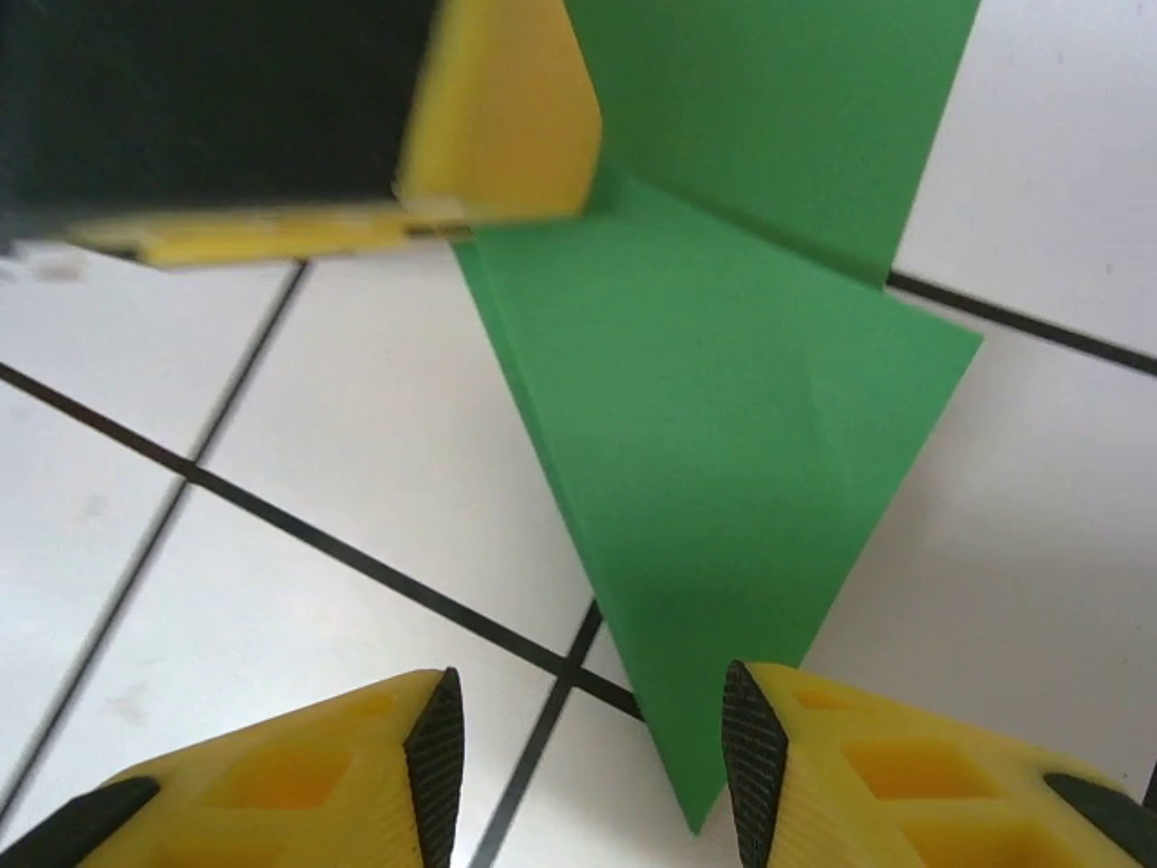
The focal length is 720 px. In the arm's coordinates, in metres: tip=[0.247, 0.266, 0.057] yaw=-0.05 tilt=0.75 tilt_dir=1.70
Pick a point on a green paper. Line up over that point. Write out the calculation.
Green paper: at (785, 116)
Where the gripper would land: (634, 684)
Offset right in the image ≈ 0.039 m
Offset up in the image ≈ 0.120 m
Image right, in the arm's axes = (cos(yaw), sin(yaw)) = (cos(-0.05), sin(-0.05)) = (0.999, -0.050)
Image up, in the arm's axes = (-sin(yaw), cos(yaw)) = (0.050, 0.999)
Move = offset right * image right + offset up * image up = 0.039 * (0.999, -0.050) + 0.120 * (0.050, 0.999) = (0.045, 0.118) m
New position = tip + move = (0.247, 0.266) + (0.045, 0.118) = (0.292, 0.384) m
Length of the move = sqrt(0.045^2 + 0.118^2) = 0.126 m
Lined up before moving (within 0.02 m)? 0.126 >= 0.02, so no
